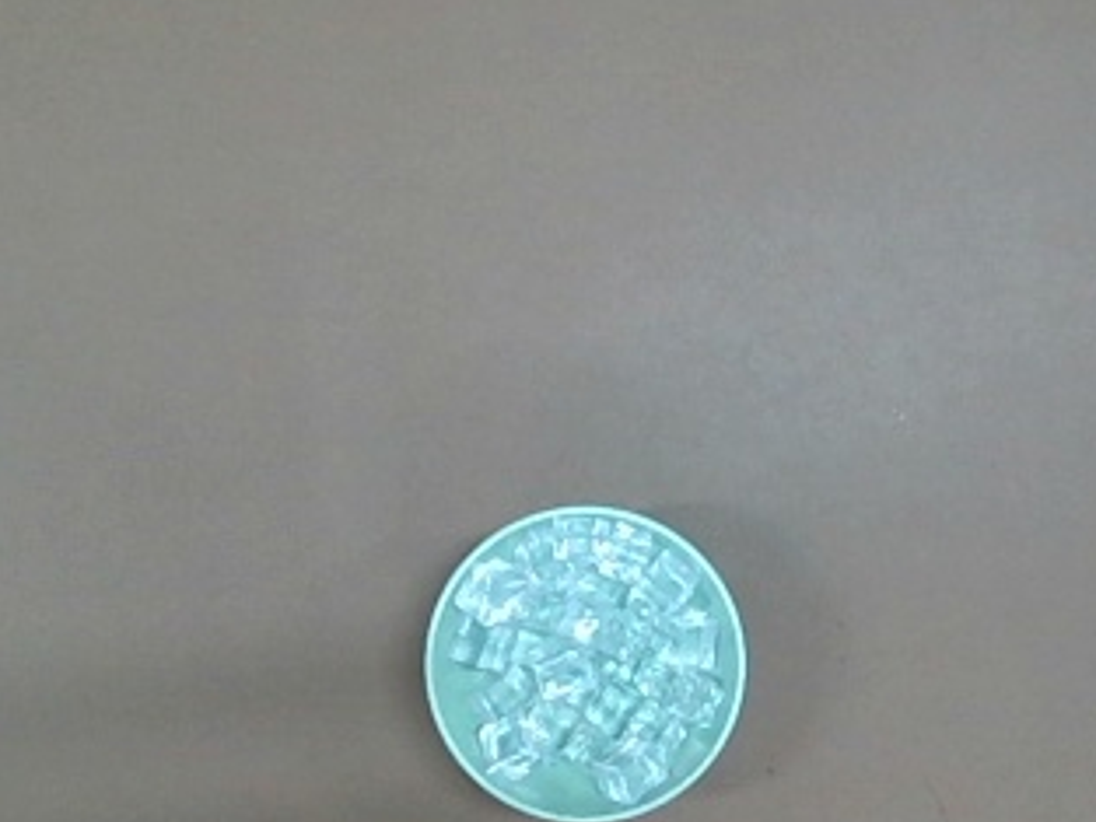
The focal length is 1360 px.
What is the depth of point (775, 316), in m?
0.616
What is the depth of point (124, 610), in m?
0.614
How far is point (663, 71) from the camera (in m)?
0.609
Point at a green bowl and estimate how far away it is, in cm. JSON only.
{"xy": [586, 662], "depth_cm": 59.4}
